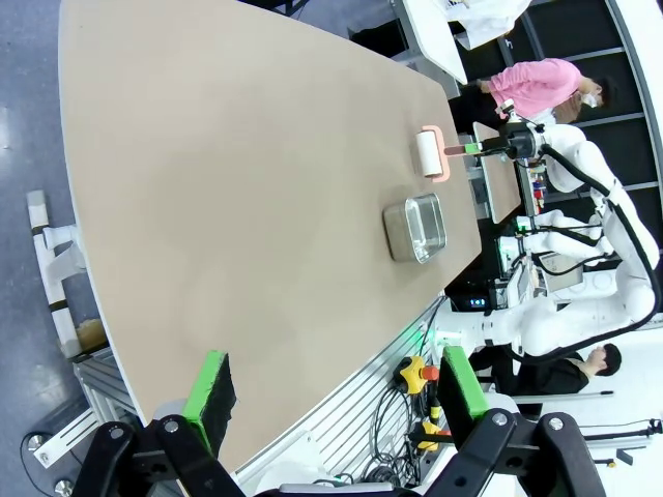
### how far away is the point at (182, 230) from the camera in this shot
around 14.6 inches

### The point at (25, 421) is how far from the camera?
around 31.3 inches

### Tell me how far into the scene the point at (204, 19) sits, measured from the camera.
around 16.2 inches

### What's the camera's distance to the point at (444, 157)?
around 33.4 inches

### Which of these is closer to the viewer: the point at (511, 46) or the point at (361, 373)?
the point at (361, 373)

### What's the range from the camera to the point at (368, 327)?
around 24.2 inches

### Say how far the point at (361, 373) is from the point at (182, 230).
around 23.5 inches

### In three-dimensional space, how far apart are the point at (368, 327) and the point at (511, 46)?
around 162.7 inches

